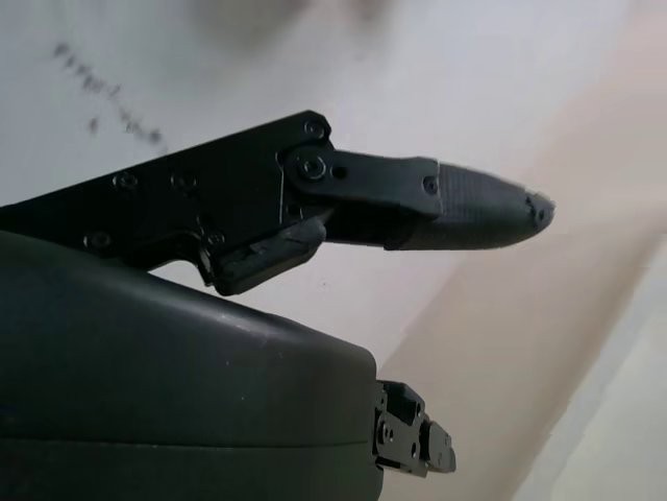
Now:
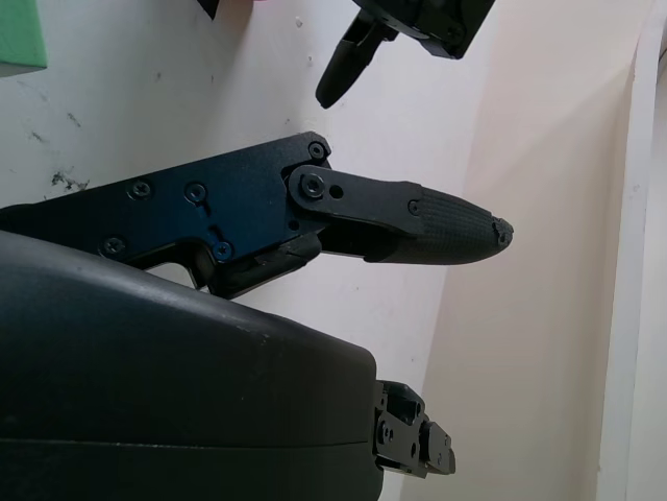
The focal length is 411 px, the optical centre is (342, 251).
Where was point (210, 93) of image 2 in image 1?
[241, 50]
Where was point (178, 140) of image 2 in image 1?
[189, 79]
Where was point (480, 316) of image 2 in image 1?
[435, 378]
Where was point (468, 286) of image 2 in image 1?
[436, 344]
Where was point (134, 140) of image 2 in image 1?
[143, 60]
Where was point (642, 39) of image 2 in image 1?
out of view
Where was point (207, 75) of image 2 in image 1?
[246, 33]
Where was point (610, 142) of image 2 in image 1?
[631, 268]
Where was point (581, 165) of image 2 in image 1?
[594, 278]
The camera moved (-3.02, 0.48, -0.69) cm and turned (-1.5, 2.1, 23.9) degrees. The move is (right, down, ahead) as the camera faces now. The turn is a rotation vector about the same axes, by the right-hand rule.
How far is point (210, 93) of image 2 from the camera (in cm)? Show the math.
Same point in image 1: (241, 50)
Lens distortion: small
With the camera's turn undone = (241, 50) rotated by (1.5, -2.1, -23.9) degrees = (147, 97)
Parallax in x = 147 - 210 = -63 px
Pixels from centre = 147 - 342 = -195 px
Depth = (focal length * move right - pixels from centre * move ahead) / parallax = (411 * (-3.02) - (-195) * (-0.69)) / (-63) = (-1241.22 - 134.55) / (-63) = -1375.77 / (-63) = 21.8 cm
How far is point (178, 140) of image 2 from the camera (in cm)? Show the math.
Same point in image 1: (189, 79)
Lens distortion: small
With the camera's turn undone = (189, 79) rotated by (1.5, -2.1, -23.9) degrees = (110, 146)
Parallax in x = 110 - 178 = -68 px
Pixels from centre = 110 - 342 = -232 px
Depth = (focal length * move right - pixels from centre * move ahead) / parallax = (411 * (-3.02) - (-232) * (-0.69)) / (-68) = (-1241.22 - 160.08) / (-68) = -1401.3 / (-68) = 20.6 cm
